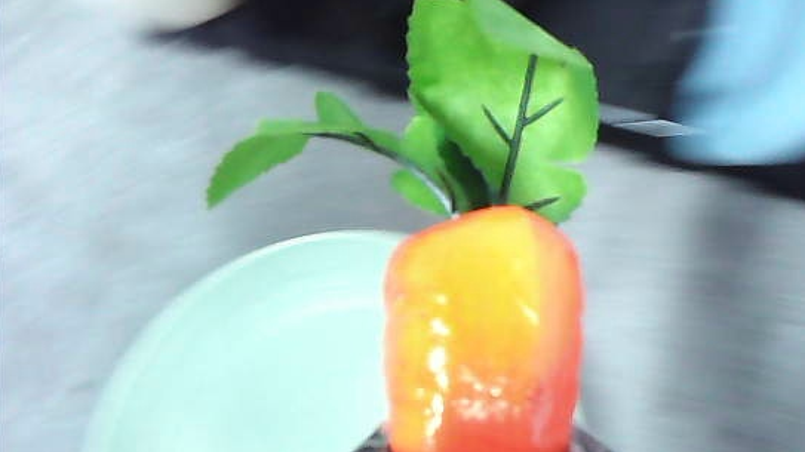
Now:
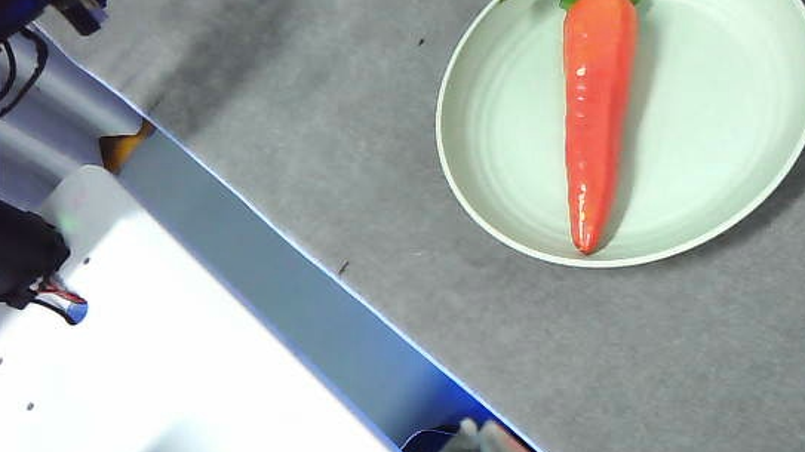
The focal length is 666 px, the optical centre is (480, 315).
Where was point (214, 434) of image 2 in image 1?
out of view
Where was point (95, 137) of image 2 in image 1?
out of view
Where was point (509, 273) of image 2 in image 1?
out of view
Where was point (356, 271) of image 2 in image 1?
out of view
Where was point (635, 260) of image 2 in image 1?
out of view
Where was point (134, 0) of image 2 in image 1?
out of view
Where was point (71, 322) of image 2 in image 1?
out of view
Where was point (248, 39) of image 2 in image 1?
out of view
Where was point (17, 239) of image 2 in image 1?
out of view
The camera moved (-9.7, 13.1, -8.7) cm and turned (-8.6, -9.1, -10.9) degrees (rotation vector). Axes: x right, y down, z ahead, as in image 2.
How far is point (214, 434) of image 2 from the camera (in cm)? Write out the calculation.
Match in image 1: out of view, so can't triangulate
Depth by eye ~ 39.5 cm
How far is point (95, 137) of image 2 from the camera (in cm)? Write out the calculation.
Match in image 1: out of view, so can't triangulate
Depth by eye ~ 157.2 cm
